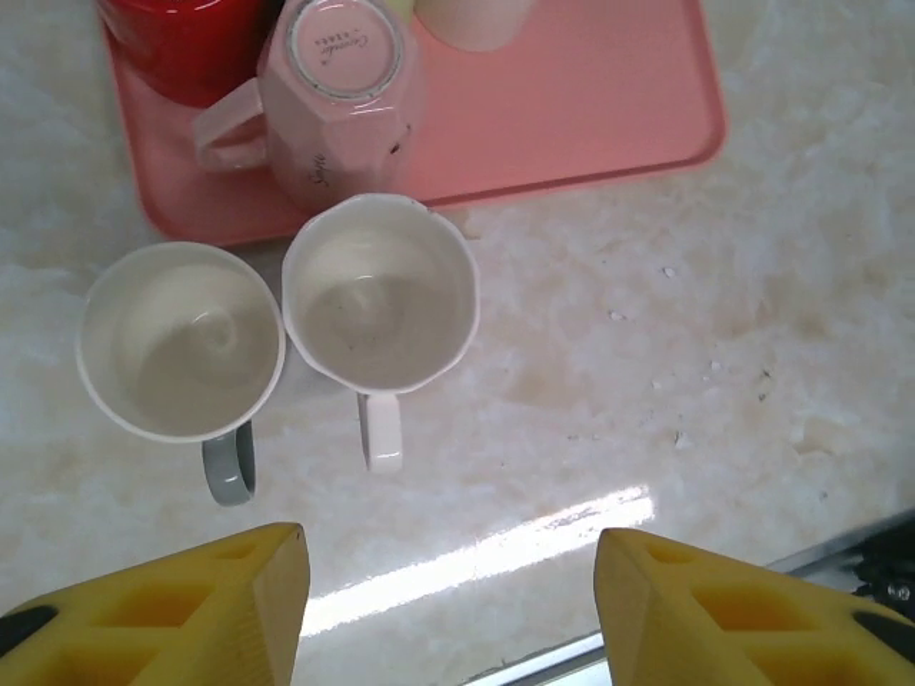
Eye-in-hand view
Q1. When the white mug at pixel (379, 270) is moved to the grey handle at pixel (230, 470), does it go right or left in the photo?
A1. Left.

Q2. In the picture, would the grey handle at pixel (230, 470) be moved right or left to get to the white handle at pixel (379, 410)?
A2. Right.

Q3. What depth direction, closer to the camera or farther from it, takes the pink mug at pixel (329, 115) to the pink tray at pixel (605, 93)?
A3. Farther.

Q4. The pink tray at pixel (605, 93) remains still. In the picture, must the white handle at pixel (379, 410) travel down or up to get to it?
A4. Up.

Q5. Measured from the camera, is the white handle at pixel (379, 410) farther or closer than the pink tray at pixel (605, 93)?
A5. Closer.

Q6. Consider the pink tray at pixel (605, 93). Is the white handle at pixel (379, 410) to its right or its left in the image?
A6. Left.

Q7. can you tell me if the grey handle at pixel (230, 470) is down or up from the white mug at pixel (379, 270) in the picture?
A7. Down.

